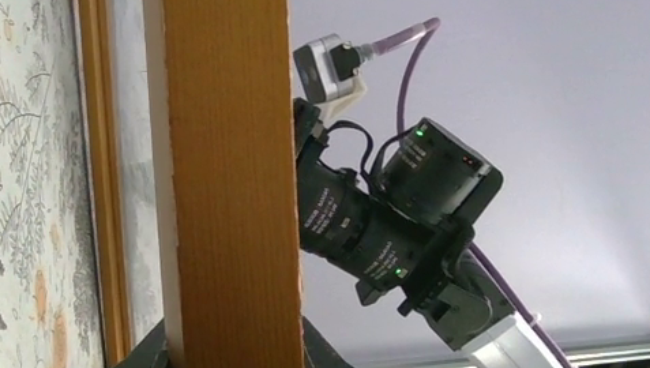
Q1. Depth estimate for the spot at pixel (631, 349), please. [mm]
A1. 1055 mm.

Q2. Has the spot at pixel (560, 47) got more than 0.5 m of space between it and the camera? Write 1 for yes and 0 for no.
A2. 1

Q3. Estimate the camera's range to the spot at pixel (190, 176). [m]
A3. 0.084 m.

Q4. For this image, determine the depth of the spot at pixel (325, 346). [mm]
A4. 113 mm.

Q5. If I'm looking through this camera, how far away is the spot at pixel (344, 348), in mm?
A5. 932 mm.

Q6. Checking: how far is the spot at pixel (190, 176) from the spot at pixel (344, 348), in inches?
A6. 35.0 in.

